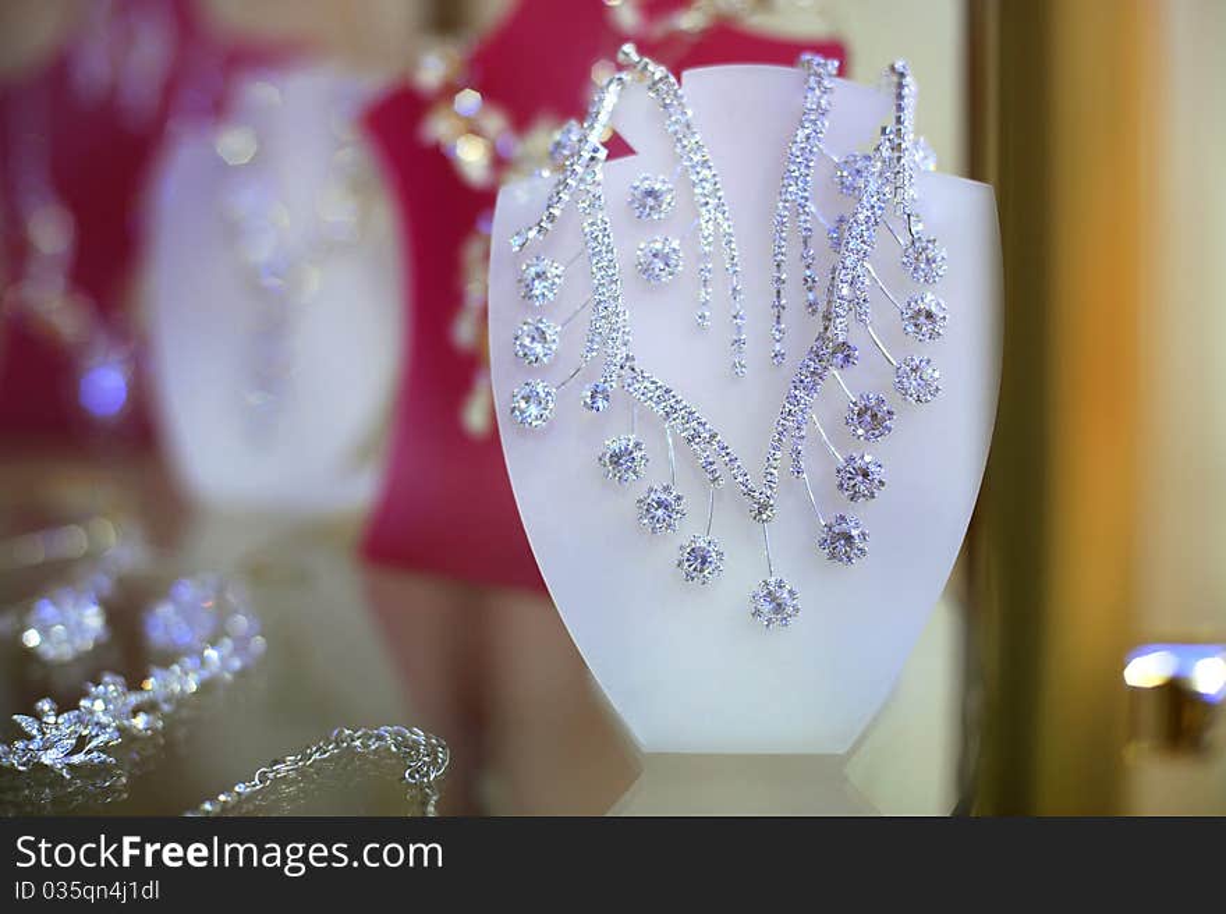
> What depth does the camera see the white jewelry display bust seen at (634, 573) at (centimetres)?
45.6
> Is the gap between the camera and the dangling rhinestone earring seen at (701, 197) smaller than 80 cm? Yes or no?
Yes.
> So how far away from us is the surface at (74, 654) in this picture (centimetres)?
55.9
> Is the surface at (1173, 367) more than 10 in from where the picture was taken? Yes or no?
Yes.
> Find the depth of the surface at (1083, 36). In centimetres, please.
48.1
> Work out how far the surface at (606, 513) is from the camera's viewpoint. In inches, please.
17.9
